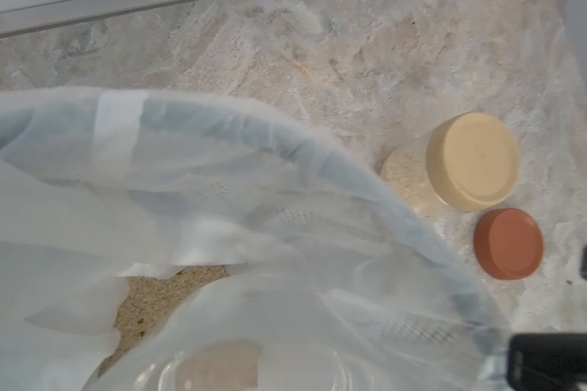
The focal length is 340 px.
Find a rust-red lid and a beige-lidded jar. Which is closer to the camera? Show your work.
Rust-red lid: at (507, 242), depth ≈ 40.3 cm
Beige-lidded jar: at (457, 167), depth ≈ 29.1 cm
Depths: 29.1 < 40.3
Closer to the camera: beige-lidded jar
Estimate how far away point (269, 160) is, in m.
0.102
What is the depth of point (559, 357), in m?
0.084
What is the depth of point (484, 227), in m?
0.406
